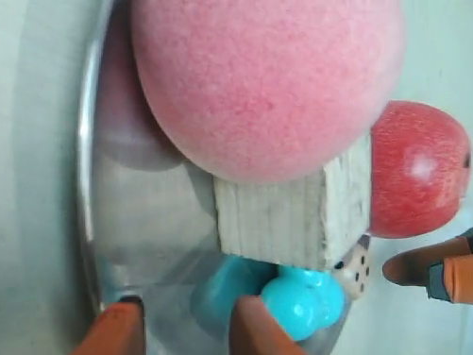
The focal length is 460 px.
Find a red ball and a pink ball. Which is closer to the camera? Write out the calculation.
Red ball: at (421, 146), depth ~ 23.7 cm
Pink ball: at (261, 89), depth ~ 11.8 cm
Compare the depths: 11.8 < 23.7
Answer: pink ball
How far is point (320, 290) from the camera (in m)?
0.227
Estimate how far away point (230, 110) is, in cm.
12.3
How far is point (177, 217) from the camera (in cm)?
17.3
